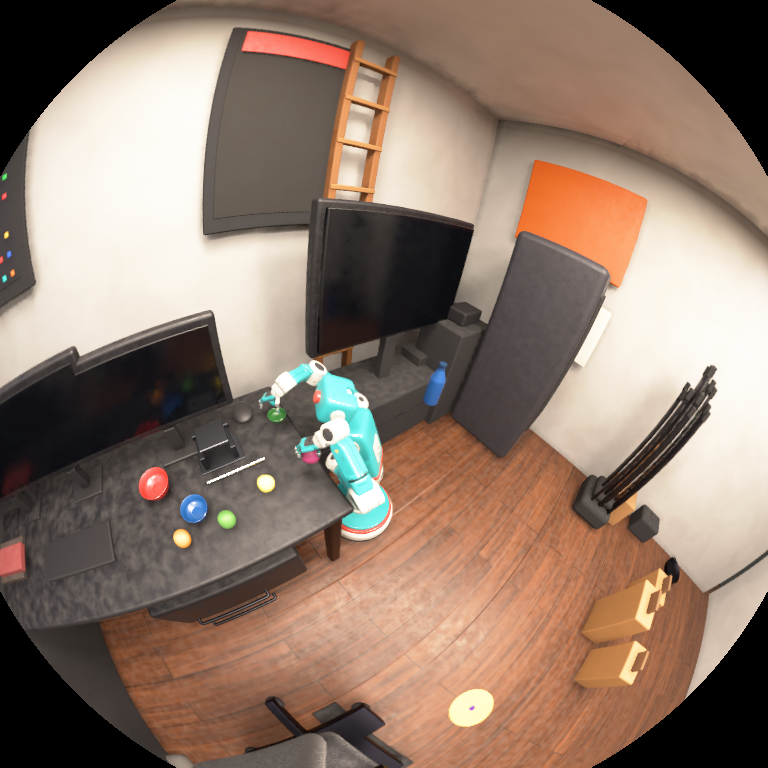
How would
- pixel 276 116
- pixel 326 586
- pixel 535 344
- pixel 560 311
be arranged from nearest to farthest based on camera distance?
1. pixel 276 116
2. pixel 326 586
3. pixel 560 311
4. pixel 535 344

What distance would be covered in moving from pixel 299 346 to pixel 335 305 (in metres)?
0.664

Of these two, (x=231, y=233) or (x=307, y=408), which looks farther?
(x=307, y=408)

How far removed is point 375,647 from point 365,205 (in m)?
2.070

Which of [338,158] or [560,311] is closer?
[338,158]

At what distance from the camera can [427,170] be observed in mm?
1398

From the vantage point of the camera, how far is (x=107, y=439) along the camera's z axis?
0.509m

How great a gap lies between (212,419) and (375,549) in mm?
1108

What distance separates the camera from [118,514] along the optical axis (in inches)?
19.34

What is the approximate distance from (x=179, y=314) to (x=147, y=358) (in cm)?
67.0

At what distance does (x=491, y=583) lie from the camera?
1.170m

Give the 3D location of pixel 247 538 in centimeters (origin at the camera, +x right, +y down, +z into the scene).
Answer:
(-40.5, 45.9, 61.4)

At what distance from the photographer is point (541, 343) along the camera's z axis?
1415mm

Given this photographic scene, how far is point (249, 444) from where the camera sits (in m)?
0.877

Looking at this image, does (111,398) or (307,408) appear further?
(307,408)

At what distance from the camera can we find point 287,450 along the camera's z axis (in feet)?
2.933

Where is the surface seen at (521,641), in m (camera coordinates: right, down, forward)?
(0.800, 1.498, 0.843)

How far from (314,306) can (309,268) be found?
0.563 feet

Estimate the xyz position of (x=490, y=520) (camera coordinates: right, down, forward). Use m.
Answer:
(0.725, 0.929, 1.524)

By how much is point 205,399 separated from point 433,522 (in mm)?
1437

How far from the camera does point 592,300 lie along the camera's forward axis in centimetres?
107.8

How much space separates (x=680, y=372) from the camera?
1036 millimetres

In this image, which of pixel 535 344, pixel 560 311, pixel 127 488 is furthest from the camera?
pixel 535 344
